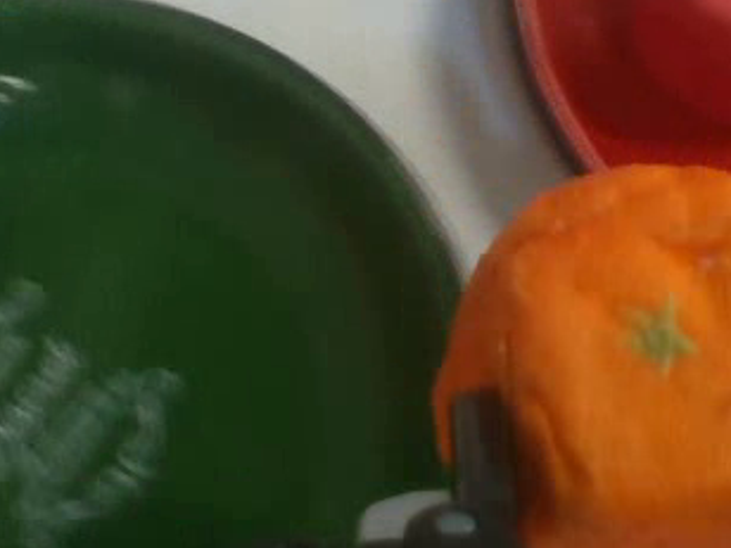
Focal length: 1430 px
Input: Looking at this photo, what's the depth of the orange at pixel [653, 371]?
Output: about 17.4 cm
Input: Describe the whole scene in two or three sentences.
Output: A large, shiny green plate fills the left side of a white surface, with an orange fruit close to the camera on the right. Part of a red dish shows in the top right corner. A dark gripper part is visible at the bottom, by the fruit.
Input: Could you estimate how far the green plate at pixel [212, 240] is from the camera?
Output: about 37.7 cm
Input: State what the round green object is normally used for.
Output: It is normally used for serving or holding food.
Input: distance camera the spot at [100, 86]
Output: about 38.1 cm
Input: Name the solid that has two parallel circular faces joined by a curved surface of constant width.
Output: A cylinder
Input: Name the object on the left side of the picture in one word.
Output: Plate
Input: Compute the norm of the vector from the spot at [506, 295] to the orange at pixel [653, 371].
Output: about 2.1 cm
